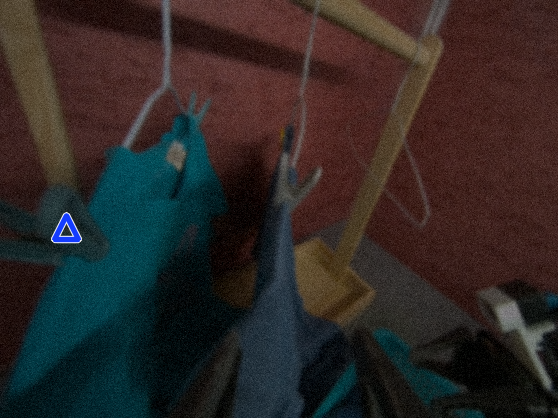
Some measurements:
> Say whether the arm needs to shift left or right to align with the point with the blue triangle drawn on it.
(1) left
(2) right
(1) left
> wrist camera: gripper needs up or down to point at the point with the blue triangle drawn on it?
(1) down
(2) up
(2) up
